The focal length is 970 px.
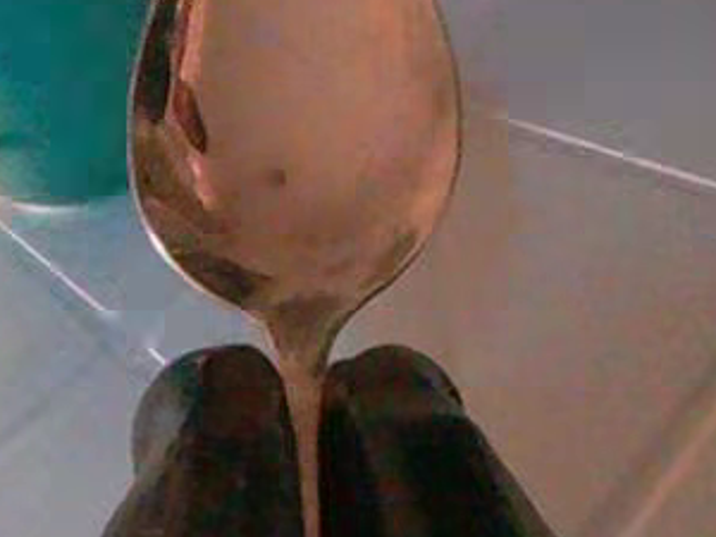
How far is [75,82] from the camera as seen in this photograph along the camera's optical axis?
21.5 centimetres

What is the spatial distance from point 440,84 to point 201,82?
0.093 ft

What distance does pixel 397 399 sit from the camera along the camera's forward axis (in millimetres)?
88

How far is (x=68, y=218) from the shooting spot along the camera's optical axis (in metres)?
0.24

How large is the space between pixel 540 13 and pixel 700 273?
11.8cm

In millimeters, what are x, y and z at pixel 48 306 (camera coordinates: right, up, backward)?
(-69, -9, -210)

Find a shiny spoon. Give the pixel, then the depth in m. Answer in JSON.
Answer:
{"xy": [294, 101], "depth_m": 0.116}

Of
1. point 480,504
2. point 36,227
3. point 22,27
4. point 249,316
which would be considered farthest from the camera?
point 36,227

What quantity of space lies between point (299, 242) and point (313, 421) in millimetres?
23

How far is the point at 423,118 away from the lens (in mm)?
119

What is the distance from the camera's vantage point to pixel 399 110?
118mm

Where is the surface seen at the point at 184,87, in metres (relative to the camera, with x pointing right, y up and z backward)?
(-0.021, 0.022, -0.116)

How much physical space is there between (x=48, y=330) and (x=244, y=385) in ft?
0.42

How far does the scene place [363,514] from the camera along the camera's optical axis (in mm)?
73

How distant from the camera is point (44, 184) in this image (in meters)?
0.23

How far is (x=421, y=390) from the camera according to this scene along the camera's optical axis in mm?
92

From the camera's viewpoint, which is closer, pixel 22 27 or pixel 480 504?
pixel 480 504

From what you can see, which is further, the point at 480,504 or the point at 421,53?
the point at 421,53
